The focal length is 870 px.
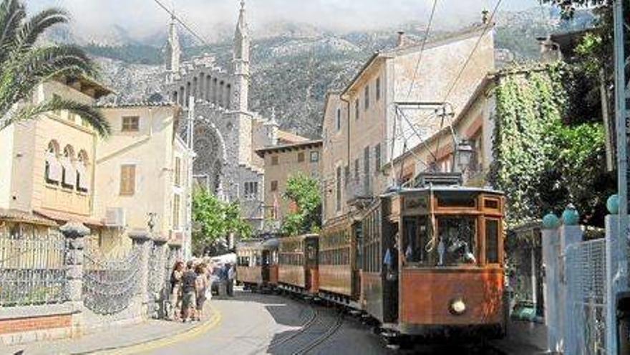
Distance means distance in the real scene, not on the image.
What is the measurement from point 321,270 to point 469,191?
54.4ft

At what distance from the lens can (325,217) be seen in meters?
56.1

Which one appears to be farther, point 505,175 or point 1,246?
point 505,175

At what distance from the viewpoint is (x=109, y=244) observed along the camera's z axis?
44125mm

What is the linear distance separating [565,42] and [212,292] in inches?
848

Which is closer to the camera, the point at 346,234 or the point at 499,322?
the point at 499,322

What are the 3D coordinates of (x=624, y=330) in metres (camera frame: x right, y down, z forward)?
(3.52, 1.74, 9.89)

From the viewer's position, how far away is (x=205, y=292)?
94.8ft

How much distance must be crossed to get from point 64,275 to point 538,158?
39.5 feet

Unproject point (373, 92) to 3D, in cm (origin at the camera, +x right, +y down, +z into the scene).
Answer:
(280, -409, 4181)

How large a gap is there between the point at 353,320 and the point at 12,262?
1226 centimetres

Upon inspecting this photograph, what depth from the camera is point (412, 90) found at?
3844 cm

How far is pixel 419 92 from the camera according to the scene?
38.7m

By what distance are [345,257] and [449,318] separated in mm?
9740

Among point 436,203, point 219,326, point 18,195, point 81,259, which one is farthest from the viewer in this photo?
point 18,195

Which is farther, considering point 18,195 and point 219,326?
point 18,195

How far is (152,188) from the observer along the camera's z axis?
46.8 meters

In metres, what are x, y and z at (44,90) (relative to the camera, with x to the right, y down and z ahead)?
(-11.37, -3.67, 36.62)

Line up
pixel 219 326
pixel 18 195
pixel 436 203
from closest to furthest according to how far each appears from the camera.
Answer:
pixel 436 203 < pixel 219 326 < pixel 18 195

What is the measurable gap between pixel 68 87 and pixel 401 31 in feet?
57.9

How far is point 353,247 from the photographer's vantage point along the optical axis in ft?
73.8

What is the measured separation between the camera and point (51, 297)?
1784 cm

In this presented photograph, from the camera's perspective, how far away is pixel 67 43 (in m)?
21.6
